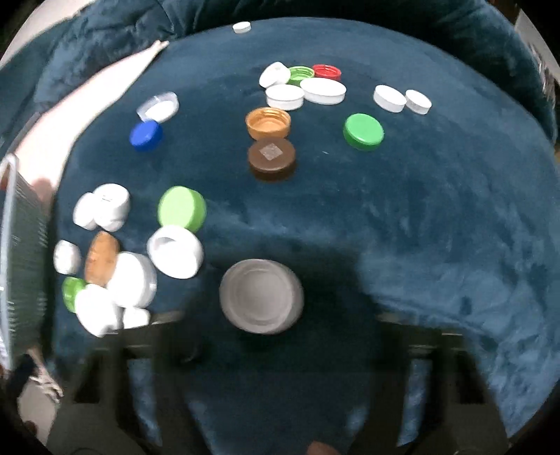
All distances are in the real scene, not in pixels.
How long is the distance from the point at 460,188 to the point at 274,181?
0.145 m

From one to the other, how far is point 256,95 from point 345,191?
0.362 ft

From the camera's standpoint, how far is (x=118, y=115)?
15.8 centimetres

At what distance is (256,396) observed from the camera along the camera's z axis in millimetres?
92

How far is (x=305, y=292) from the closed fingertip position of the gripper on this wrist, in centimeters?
2.6

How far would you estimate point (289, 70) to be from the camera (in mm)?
157

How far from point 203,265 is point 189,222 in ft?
0.082

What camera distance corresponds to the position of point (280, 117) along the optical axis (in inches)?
5.24

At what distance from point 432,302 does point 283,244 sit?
3.89 inches

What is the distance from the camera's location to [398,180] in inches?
4.89

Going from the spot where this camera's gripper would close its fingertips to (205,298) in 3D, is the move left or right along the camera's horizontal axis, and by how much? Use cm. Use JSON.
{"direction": "left", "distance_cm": 4.1}

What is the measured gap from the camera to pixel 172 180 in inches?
5.16

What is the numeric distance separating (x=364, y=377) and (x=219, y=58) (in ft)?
1.024

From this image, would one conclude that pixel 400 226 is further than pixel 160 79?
No

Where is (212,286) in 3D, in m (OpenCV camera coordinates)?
(-0.036, 0.029, 0.110)

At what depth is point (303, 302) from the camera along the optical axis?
105 mm

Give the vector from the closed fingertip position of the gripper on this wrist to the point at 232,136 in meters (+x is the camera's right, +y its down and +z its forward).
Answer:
(-0.034, -0.105, 0.010)

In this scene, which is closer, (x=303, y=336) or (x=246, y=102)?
(x=303, y=336)

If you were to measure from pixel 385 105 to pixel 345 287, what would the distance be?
15.2 cm

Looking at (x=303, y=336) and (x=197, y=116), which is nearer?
(x=303, y=336)

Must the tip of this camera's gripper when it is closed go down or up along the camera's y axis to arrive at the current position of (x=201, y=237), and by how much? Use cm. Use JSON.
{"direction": "up", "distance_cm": 3.4}

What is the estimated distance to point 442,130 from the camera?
0.452 ft

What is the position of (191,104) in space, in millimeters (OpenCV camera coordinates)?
(-76, -113, 153)

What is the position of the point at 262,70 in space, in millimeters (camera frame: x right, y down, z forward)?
(-16, -157, 164)

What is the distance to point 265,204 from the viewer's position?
0.123m
